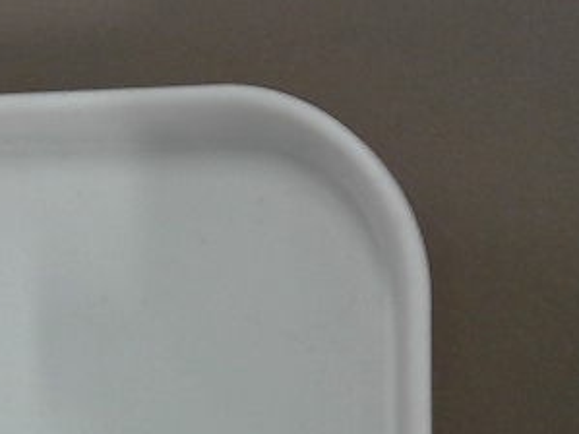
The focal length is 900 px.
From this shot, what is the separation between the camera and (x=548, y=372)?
0.170 m

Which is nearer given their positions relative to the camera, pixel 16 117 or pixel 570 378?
pixel 570 378

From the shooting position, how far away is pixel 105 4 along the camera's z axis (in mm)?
200

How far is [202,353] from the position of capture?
0.187 m

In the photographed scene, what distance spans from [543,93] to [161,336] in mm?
92

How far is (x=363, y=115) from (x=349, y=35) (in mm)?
17

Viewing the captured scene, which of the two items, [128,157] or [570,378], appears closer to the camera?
[570,378]

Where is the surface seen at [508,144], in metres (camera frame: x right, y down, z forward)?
(0.043, -0.014, 0.172)

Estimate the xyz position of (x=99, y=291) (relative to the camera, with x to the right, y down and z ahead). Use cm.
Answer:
(-4.0, 1.6, 19.3)

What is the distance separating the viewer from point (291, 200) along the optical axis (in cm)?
18.4

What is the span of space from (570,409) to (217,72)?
0.326 feet

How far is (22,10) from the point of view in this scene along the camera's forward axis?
20.7cm

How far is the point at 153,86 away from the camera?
0.197 metres

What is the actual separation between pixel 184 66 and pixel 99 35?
0.022m

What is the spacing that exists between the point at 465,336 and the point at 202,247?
5.7 cm

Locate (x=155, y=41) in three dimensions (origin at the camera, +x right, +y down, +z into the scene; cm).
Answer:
(-2.9, -3.8, 19.7)

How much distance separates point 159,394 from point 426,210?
6.8 cm

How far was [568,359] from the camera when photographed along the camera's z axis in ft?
0.554

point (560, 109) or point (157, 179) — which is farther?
point (157, 179)

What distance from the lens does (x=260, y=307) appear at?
18.5cm

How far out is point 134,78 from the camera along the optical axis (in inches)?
7.81
